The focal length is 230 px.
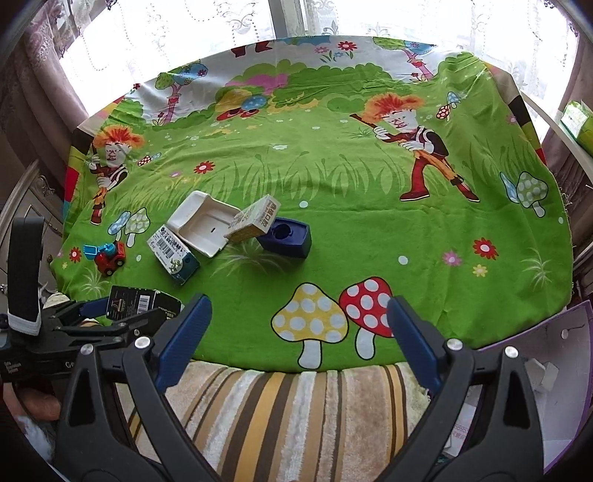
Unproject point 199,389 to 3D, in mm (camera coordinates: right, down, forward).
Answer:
(-70, 111, 120)

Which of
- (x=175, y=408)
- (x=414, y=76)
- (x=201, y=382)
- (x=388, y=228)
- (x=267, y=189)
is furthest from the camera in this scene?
(x=414, y=76)

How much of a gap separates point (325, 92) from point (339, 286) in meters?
0.382

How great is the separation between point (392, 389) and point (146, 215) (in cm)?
36.6

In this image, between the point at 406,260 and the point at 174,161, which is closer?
the point at 406,260

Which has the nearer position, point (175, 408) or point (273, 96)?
point (175, 408)

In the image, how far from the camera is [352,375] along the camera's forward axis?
138 mm

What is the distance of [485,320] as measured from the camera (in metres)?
0.147

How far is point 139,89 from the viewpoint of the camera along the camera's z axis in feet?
1.389

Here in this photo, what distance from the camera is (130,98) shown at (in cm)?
40.3

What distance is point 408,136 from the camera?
1.018 feet

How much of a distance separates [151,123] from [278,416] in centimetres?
60.4

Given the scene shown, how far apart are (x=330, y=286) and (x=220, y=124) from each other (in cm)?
39.8

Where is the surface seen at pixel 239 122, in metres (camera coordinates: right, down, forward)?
(-0.120, -0.214, 0.408)

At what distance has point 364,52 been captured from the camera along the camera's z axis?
390 millimetres

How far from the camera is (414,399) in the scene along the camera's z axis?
0.110 metres

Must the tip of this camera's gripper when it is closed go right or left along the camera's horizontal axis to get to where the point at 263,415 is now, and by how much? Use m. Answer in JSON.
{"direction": "left", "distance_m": 0.023}

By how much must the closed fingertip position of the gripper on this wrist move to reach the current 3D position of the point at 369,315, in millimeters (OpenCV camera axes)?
(59, 36, 50)

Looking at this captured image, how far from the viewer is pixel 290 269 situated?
21.5cm

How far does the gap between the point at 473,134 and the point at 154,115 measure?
0.662 metres

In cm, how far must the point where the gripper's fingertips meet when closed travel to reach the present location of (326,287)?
7.6

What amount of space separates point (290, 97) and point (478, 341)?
496 millimetres

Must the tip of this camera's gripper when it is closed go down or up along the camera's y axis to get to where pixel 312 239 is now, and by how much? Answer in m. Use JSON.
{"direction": "up", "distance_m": 0.028}

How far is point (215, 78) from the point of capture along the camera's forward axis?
0.437 m

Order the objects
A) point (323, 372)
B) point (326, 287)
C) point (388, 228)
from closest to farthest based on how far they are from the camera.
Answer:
1. point (323, 372)
2. point (326, 287)
3. point (388, 228)

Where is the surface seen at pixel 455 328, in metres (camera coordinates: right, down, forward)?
(0.136, 0.085, 0.152)

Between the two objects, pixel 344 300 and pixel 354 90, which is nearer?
pixel 344 300
